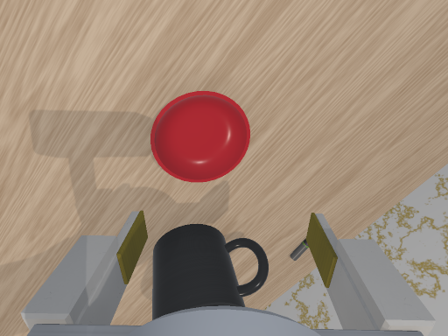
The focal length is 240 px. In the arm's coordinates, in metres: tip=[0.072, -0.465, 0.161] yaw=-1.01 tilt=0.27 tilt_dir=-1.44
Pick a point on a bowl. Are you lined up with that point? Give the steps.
Bowl: pixel (200, 136)
Where the gripper would land: (198, 141)
Error right in the image ≈ 0.002 m
Error up in the image ≈ 0.003 m
Image right, in the arm's axes = (cos(yaw), sin(yaw)) = (cos(-1.01), sin(-1.01)) = (0.532, -0.847)
Image up, in the arm's axes = (-sin(yaw), cos(yaw)) = (0.847, 0.532)
Move = error right · image right + error up · image up = 0.002 · (0.532, -0.847) + 0.003 · (0.847, 0.532) = (0.004, 0.000) m
Target = tip + move = (0.072, -0.465) + (0.004, 0.000) = (0.076, -0.465) m
Distance to move = √(0.004² + 0.000²) = 0.004 m
Lined up (within 0.02 m)? 0.004 < 0.02, so yes
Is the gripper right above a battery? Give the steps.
Battery: pixel (299, 250)
Where the gripper would land: (198, 141)
Error right in the image ≈ 0.126 m
Error up in the image ≈ -0.175 m
Image right, in the arm's axes = (cos(yaw), sin(yaw)) = (cos(-1.01), sin(-1.01)) = (0.532, -0.847)
Image up, in the arm's axes = (-sin(yaw), cos(yaw)) = (0.847, 0.532)
Move = error right · image right + error up · image up = 0.126 · (0.532, -0.847) + (-0.175) · (0.847, 0.532) = (-0.081, -0.200) m
Target = tip + move = (0.072, -0.465) + (-0.081, -0.200) = (-0.009, -0.665) m
Distance to move = √((-0.081)² + (-0.200)²) = 0.216 m
Lined up (within 0.02 m)? 0.216 ≥ 0.02, so no
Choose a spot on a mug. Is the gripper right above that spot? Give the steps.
Mug: pixel (200, 270)
Where the gripper would land: (198, 141)
Error right in the image ≈ -0.011 m
Error up in the image ≈ -0.100 m
Image right, in the arm's axes = (cos(yaw), sin(yaw)) = (cos(-1.01), sin(-1.01)) = (0.532, -0.847)
Image up, in the arm's axes = (-sin(yaw), cos(yaw)) = (0.847, 0.532)
Move = error right · image right + error up · image up = -0.011 · (0.532, -0.847) + (-0.100) · (0.847, 0.532) = (-0.091, -0.044) m
Target = tip + move = (0.072, -0.465) + (-0.091, -0.044) = (-0.019, -0.509) m
Distance to move = √((-0.091)² + (-0.044)²) = 0.101 m
Lined up (within 0.02 m)? 0.101 ≥ 0.02, so no
